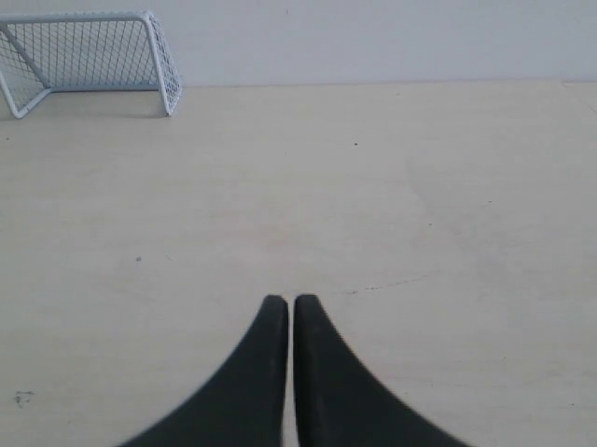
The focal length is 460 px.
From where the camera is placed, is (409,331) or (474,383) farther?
(409,331)

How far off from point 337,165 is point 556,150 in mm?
240

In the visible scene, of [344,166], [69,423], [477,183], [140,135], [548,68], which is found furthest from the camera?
[548,68]

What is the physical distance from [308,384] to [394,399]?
0.57 inches

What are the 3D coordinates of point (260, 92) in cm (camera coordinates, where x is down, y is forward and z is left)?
(-15.7, 64.6, 5.1)

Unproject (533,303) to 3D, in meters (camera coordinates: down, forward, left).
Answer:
(0.073, 0.340, -0.173)

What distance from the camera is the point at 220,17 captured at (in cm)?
60.1

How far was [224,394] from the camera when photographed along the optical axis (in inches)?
2.85

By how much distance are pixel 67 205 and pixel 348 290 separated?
0.287 meters

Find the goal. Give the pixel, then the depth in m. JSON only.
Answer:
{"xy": [89, 57], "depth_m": 0.622}

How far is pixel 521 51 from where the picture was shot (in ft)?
2.061

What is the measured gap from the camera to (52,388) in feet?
0.974

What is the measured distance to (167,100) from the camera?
23.13 inches

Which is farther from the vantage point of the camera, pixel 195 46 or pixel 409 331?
pixel 195 46

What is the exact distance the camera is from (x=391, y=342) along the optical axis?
316 millimetres

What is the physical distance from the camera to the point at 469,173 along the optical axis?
0.476m

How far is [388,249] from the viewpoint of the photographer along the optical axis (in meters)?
0.389

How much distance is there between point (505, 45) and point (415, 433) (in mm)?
666
